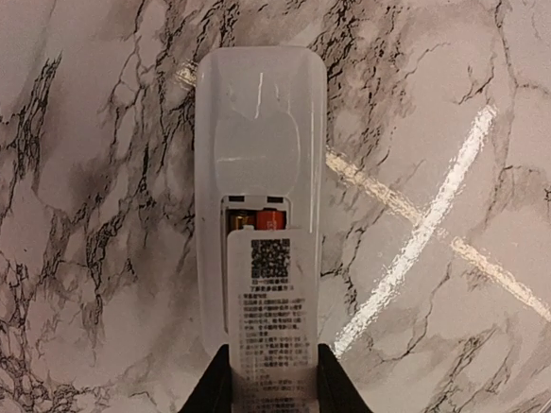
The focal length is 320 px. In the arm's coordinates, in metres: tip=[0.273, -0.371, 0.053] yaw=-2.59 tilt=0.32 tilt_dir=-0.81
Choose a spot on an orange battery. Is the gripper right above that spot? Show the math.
Orange battery: pixel (270, 219)
Where the gripper would land: (274, 358)
Error right in the picture ≈ -0.003 m
Error up in the picture ≈ 0.042 m
Picture right, in the arm's axes = (cos(yaw), sin(yaw)) = (cos(-2.59), sin(-2.59)) = (-0.852, -0.524)
Picture up, in the arm's axes = (-sin(yaw), cos(yaw)) = (0.524, -0.852)
Move = error right × picture right + error up × picture up = -0.003 × (-0.852, -0.524) + 0.042 × (0.524, -0.852) = (0.025, -0.034) m
Goal = tip + move = (0.273, -0.371) + (0.025, -0.034) = (0.298, -0.405) m
Distance to move = √(0.025² + (-0.034)²) = 0.042 m
Lined up (within 0.02 m)? 0.042 ≥ 0.02, so no
